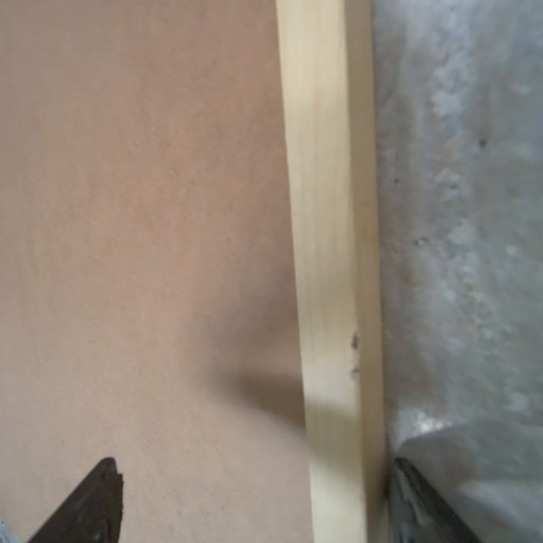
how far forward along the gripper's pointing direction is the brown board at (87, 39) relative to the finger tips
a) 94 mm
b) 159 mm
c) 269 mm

a)

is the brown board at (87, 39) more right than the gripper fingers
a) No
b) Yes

a)

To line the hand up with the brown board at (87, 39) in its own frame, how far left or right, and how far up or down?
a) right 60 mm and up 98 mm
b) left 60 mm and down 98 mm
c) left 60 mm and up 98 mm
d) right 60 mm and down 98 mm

c)

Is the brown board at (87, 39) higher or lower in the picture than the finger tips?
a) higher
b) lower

a)

